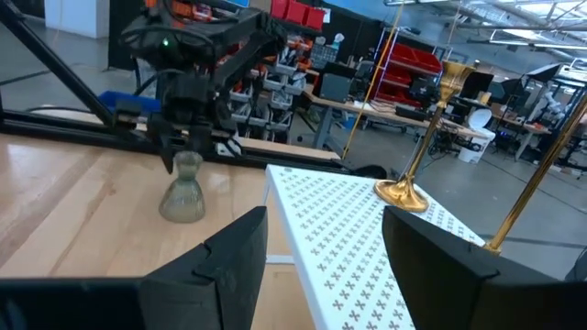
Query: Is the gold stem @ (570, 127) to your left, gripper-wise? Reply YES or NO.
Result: NO
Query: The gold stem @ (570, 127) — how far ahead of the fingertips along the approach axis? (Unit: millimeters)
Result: 100
